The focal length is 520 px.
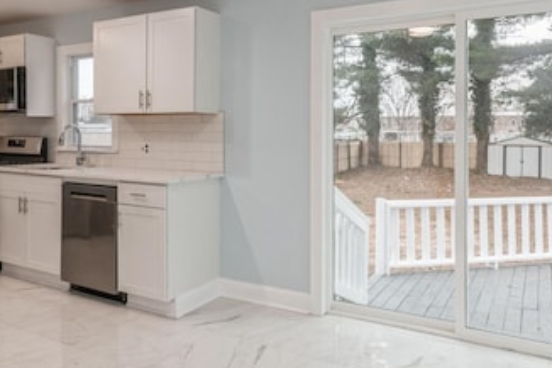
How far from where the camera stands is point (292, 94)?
12.4ft

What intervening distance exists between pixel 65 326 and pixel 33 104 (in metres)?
2.41

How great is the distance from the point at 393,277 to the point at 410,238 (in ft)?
1.04

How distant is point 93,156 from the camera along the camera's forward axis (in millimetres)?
4860

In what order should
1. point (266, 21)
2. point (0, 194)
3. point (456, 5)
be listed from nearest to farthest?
point (456, 5), point (266, 21), point (0, 194)

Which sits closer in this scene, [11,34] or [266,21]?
[266,21]

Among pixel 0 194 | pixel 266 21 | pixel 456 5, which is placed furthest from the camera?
pixel 0 194

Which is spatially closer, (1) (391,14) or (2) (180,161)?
(1) (391,14)

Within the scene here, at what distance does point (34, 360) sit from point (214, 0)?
283cm

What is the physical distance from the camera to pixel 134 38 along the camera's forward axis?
4.01 meters

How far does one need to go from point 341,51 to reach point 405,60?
0.47 m

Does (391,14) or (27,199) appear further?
(27,199)

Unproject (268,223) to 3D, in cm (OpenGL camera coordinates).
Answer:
(-7, -28, -399)

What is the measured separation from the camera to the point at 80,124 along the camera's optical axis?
498 cm

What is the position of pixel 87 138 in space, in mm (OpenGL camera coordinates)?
(-1845, 455, -4929)

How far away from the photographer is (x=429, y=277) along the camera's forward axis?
11.9 ft

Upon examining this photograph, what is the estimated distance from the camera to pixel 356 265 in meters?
3.92

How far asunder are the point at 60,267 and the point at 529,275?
3420 millimetres

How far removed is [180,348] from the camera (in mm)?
3210

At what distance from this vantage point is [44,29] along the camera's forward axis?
16.6 ft

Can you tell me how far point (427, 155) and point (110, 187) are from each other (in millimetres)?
2274

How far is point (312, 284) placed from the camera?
3.83 m

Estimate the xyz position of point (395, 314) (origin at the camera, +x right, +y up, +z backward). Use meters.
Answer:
(0.80, -0.87, -3.69)
